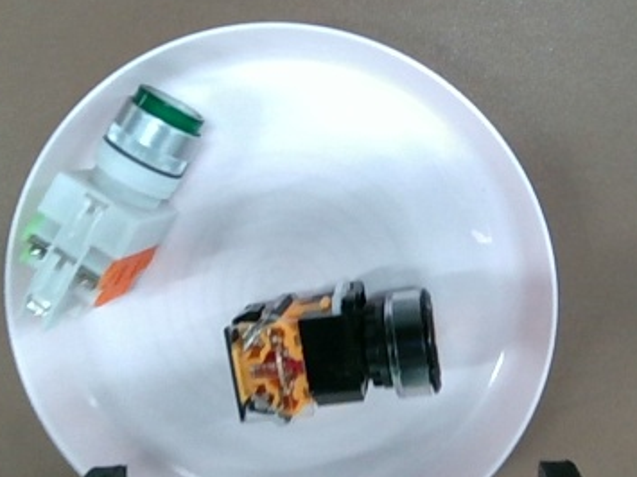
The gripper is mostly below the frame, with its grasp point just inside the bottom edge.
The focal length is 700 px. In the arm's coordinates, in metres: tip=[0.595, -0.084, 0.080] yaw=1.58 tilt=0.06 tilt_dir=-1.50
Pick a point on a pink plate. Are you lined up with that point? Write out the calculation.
Pink plate: pixel (393, 149)
Going straight down, the gripper lands at: (353, 389)
Offset right in the picture ≈ 0.014 m
Offset up in the picture ≈ 0.075 m
Picture right, in the arm's axes = (cos(yaw), sin(yaw)) = (cos(1.58), sin(1.58)) = (-0.009, 1.000)
Picture up, in the arm's axes = (-sin(yaw), cos(yaw)) = (-1.000, -0.009)
Move = offset right × picture right + offset up × picture up = 0.014 × (-0.009, 1.000) + 0.075 × (-1.000, -0.009) = (-0.075, 0.013) m
New position = tip + move = (0.595, -0.084) + (-0.075, 0.013) = (0.520, -0.071) m
Distance to move = √((-0.075)² + 0.013²) = 0.076 m
Lined up (within 0.02 m)? 0.076 ≥ 0.02, so no
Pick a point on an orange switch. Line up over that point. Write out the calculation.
Orange switch: pixel (332, 354)
Going straight down, the gripper lands at: (353, 389)
Offset right in the picture ≈ -0.006 m
Offset up in the picture ≈ 0.012 m
Picture right, in the arm's axes = (cos(yaw), sin(yaw)) = (cos(1.58), sin(1.58)) = (-0.009, 1.000)
Picture up, in the arm's axes = (-sin(yaw), cos(yaw)) = (-1.000, -0.009)
Move = offset right × picture right + offset up × picture up = -0.006 × (-0.009, 1.000) + 0.012 × (-1.000, -0.009) = (-0.012, -0.006) m
New position = tip + move = (0.595, -0.084) + (-0.012, -0.006) = (0.583, -0.090) m
Distance to move = √((-0.012)² + (-0.006)²) = 0.013 m
Already lined up (within 0.02 m)? 0.013 < 0.02, so yes
